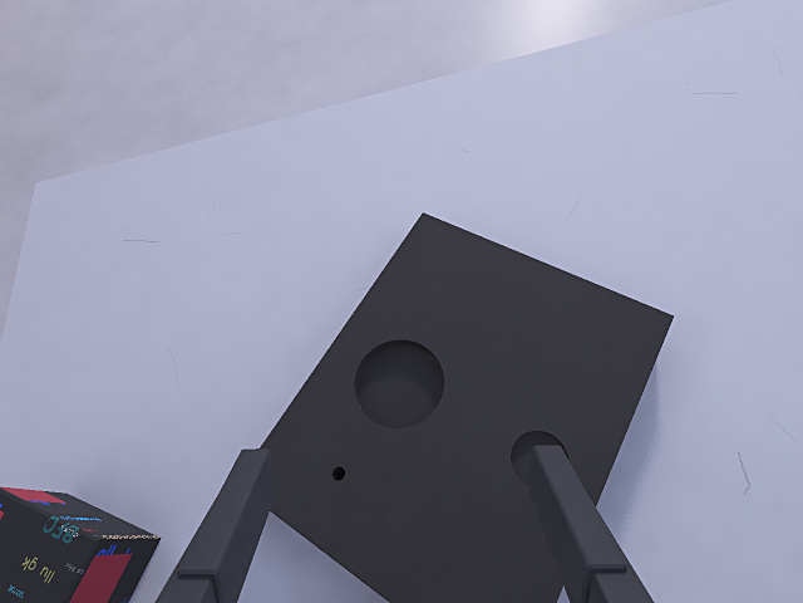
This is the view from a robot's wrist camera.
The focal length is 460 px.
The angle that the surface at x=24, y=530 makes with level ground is 0°.
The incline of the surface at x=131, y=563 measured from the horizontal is 90°.
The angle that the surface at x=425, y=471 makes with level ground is 0°.
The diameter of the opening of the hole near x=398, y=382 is 3.1 centimeters.
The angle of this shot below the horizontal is 62°.
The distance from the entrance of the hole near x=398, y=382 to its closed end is 0.6 centimeters.
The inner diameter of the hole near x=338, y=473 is 0.4 centimeters.
